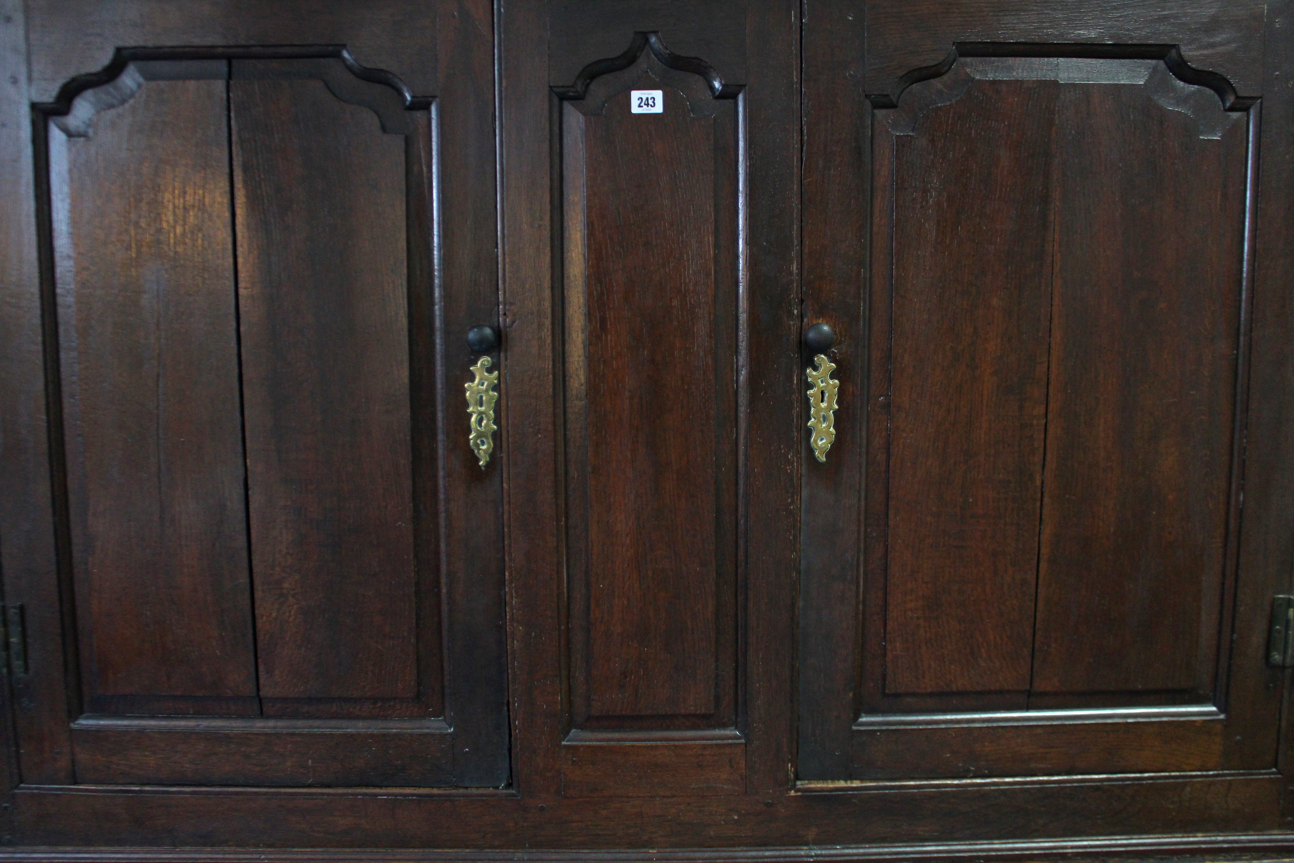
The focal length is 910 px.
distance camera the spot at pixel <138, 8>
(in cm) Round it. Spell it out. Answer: eighty centimetres
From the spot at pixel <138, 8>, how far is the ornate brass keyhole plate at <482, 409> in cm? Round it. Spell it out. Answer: forty-six centimetres
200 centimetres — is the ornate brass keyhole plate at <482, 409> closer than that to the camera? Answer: yes
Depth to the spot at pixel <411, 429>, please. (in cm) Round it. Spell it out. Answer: eighty-three centimetres
